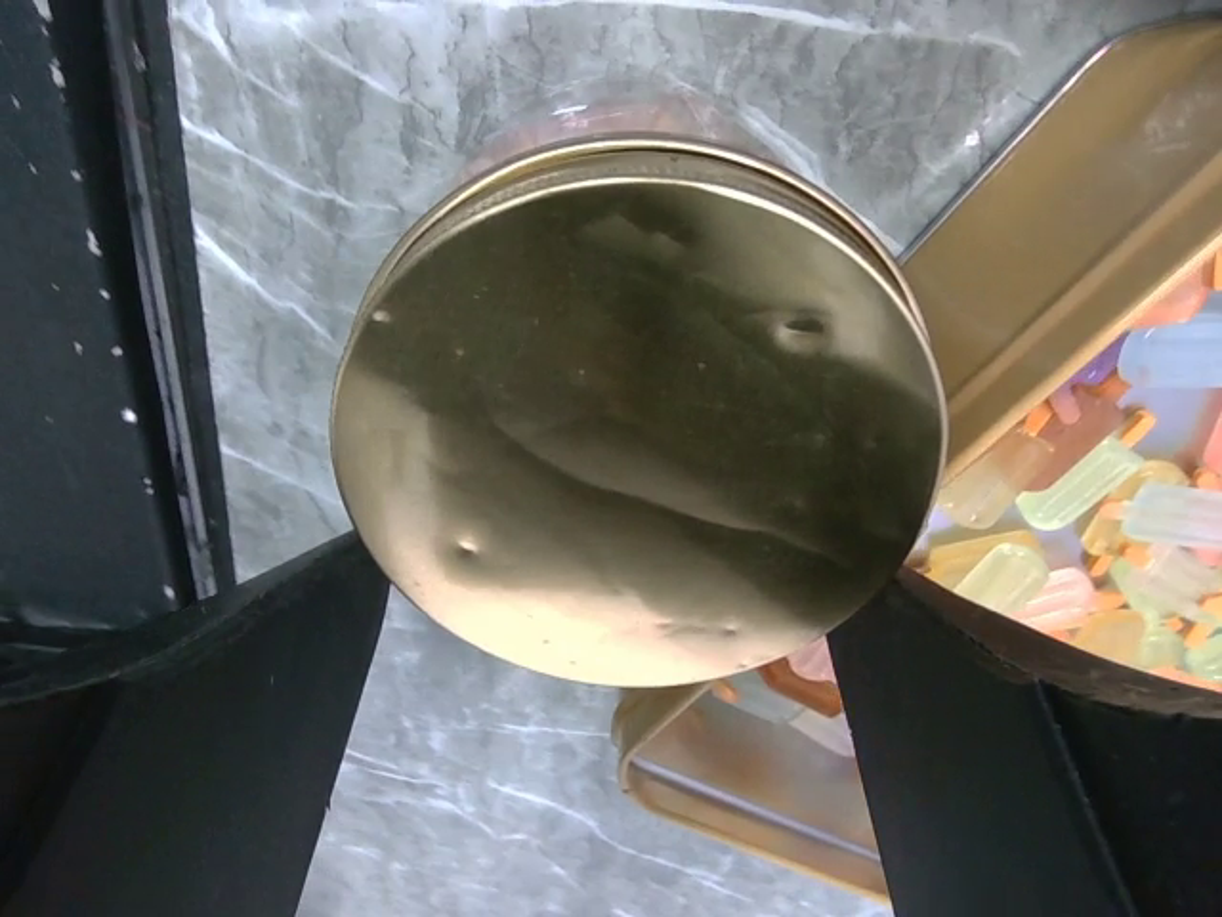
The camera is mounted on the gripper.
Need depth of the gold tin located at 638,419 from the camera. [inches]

3.7

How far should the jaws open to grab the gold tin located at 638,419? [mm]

77

